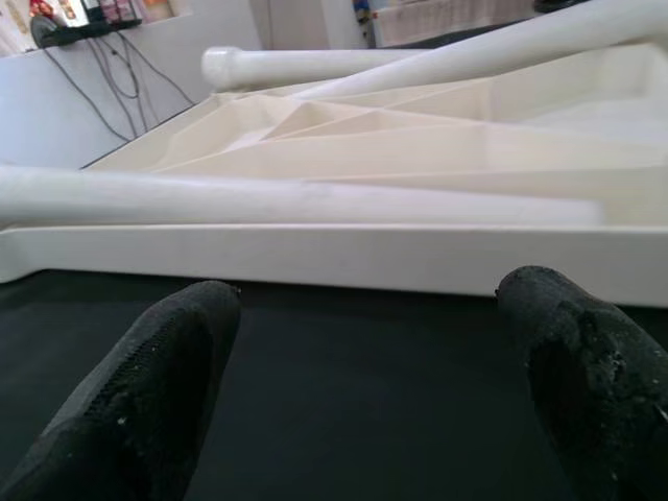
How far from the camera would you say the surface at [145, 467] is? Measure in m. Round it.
Approx. 0.06 m
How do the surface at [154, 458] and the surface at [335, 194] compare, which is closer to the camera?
The surface at [154, 458]
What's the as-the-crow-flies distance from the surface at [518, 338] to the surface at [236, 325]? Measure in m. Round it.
Approx. 0.06 m
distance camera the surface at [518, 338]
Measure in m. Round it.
Approx. 0.09 m
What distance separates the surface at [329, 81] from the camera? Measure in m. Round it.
Approx. 0.41 m
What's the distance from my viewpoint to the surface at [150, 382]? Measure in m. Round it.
Approx. 0.06 m
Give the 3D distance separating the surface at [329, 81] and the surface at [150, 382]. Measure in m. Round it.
Approx. 0.39 m
